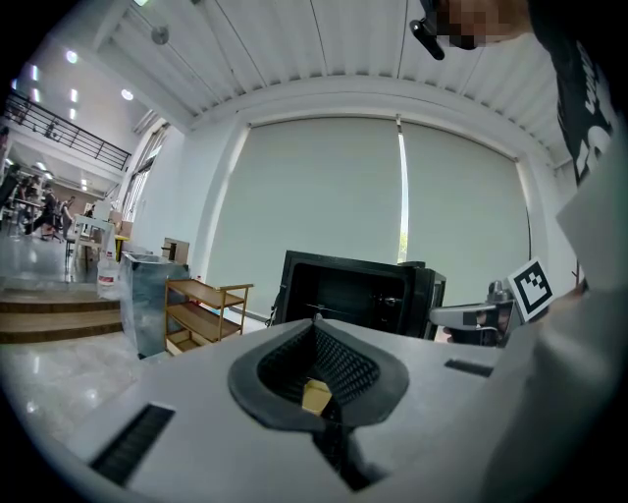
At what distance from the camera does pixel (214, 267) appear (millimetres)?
Roughly 1387 millimetres.

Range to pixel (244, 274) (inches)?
Roughly 51.2 inches.

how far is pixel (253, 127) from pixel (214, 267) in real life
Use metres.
Roughly 1.830 metres.

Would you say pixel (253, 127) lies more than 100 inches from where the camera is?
No.

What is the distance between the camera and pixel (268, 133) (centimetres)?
Roughly 147.8 centimetres.

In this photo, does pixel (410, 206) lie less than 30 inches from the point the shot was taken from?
No.

